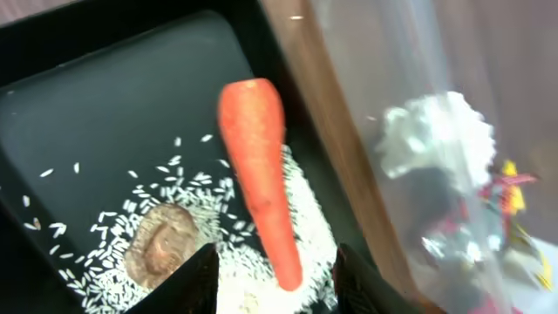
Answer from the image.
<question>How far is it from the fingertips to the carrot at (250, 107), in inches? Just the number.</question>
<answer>3.6</answer>
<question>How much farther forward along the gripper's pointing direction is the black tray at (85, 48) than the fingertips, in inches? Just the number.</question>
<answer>3.9</answer>
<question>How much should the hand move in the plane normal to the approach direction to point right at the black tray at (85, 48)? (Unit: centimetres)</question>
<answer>10.9 left; 5.8 up</answer>
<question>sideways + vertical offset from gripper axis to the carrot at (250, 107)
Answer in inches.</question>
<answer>0.6 left; 1.1 up</answer>
